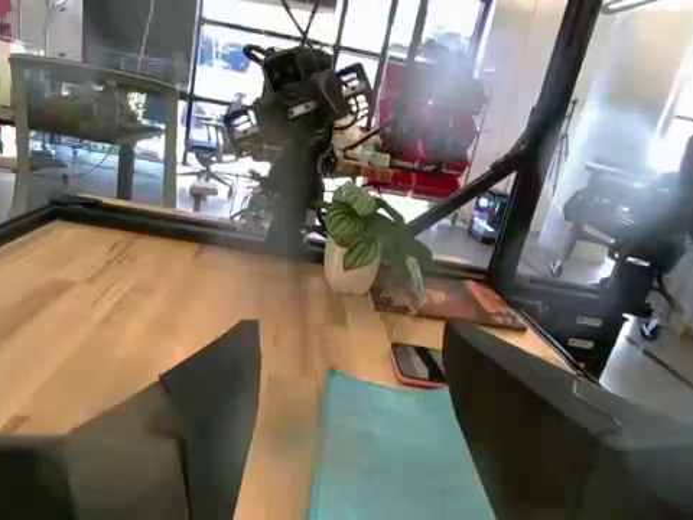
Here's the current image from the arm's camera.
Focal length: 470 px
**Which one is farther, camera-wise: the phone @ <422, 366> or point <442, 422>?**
phone @ <422, 366>

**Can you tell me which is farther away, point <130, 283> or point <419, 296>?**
point <419, 296>

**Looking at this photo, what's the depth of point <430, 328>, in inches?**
21.9

